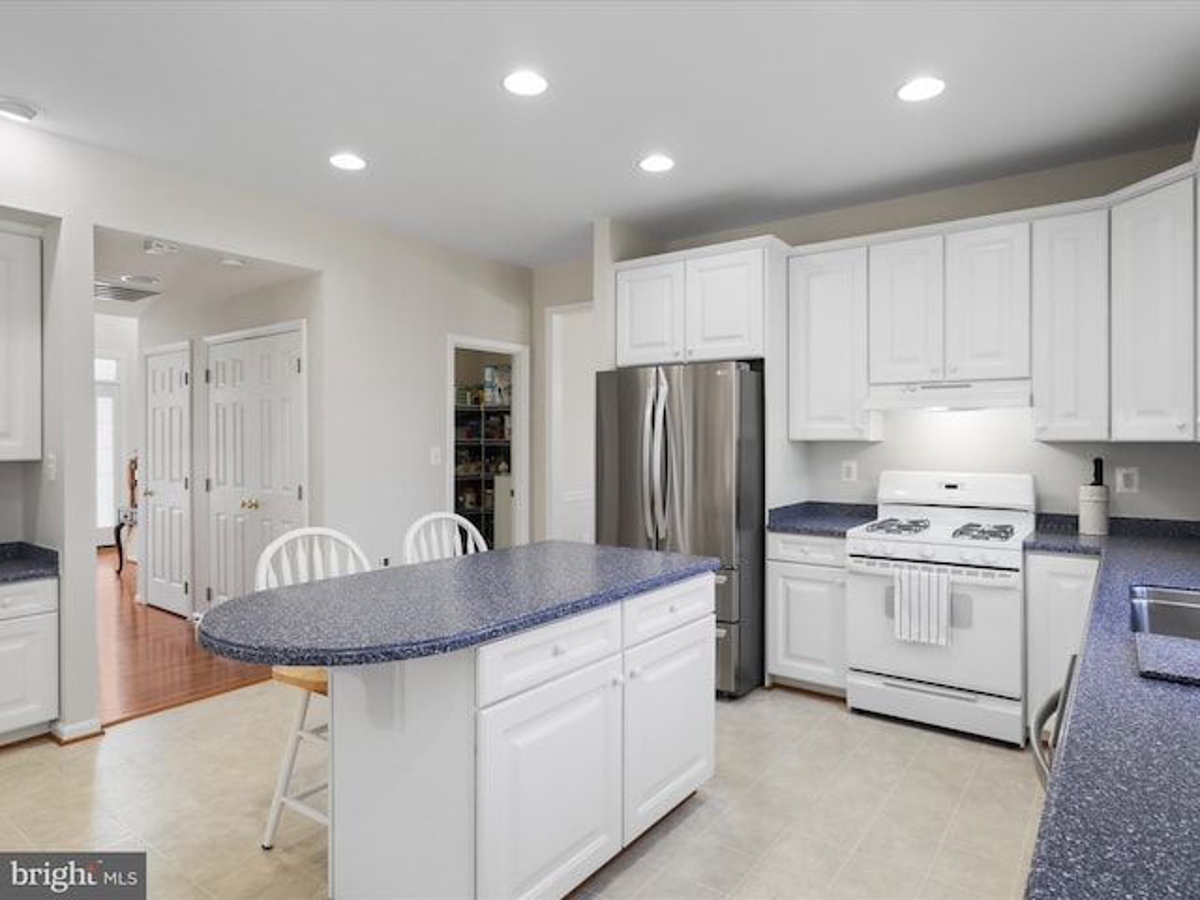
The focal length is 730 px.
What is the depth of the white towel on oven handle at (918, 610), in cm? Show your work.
Edge pixels: (921, 566), (921, 644)
Actual size ≈ 34.9 cm
Size in pixels = 644 - 566 = 78 px
Depth = focal length · actual size / size in pixels = 730 · 34.9 / 78 = 326.6 cm
